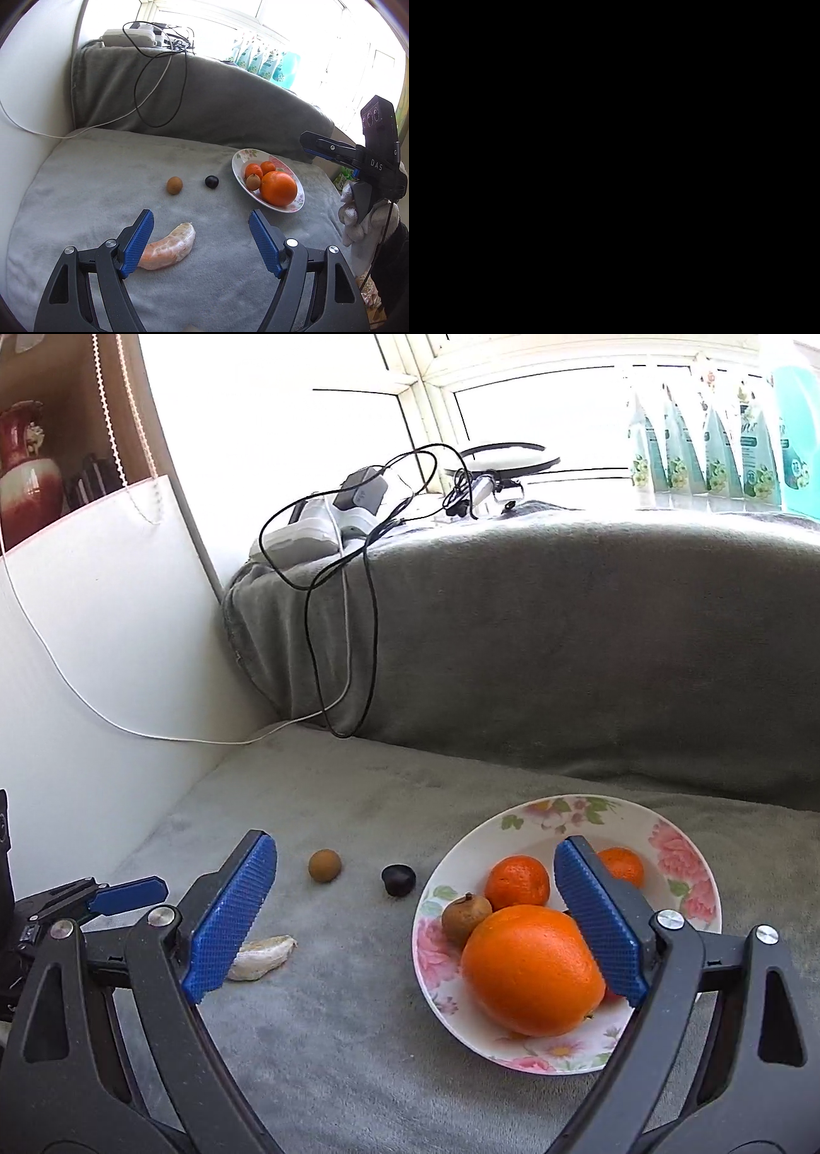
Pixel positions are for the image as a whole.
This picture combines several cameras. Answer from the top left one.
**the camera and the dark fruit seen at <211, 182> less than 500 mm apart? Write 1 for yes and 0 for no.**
1

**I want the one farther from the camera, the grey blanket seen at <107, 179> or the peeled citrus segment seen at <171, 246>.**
The grey blanket

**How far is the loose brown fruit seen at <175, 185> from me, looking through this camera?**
About 237 mm

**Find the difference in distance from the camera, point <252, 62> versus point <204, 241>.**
About 413 mm

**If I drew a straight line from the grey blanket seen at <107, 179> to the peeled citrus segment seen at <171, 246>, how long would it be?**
About 153 mm

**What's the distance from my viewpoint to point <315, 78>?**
About 1000 mm

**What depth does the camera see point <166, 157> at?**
About 299 mm

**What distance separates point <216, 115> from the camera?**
About 362 mm

